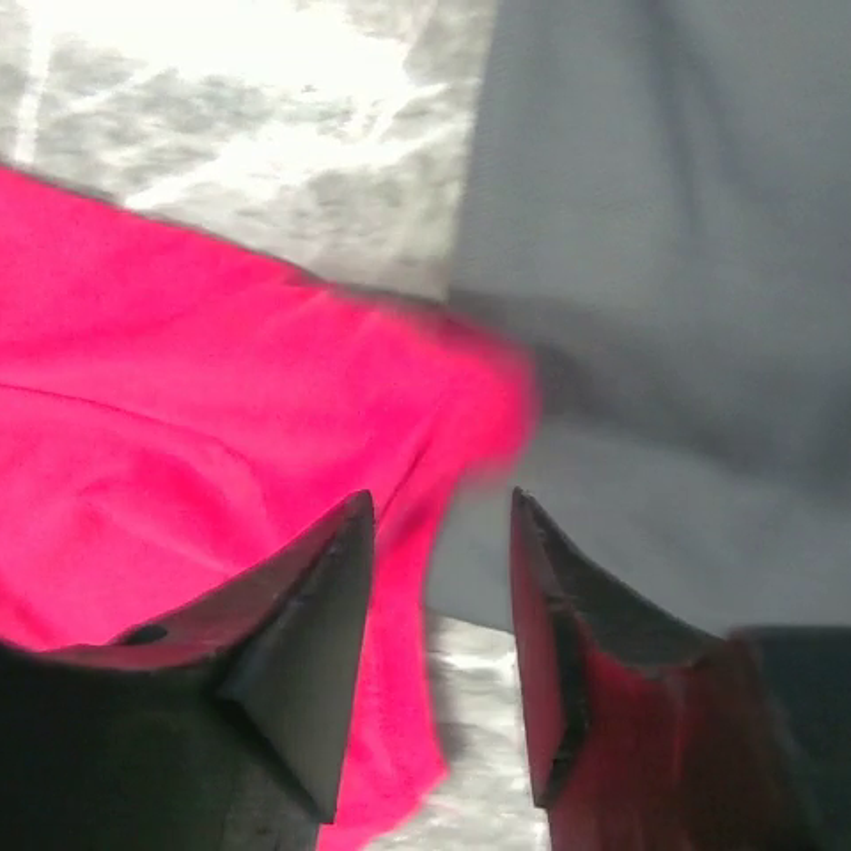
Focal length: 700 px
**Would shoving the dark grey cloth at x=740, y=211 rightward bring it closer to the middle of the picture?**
No

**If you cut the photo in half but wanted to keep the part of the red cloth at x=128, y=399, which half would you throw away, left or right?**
Right

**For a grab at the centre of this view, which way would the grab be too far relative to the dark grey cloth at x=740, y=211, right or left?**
Left

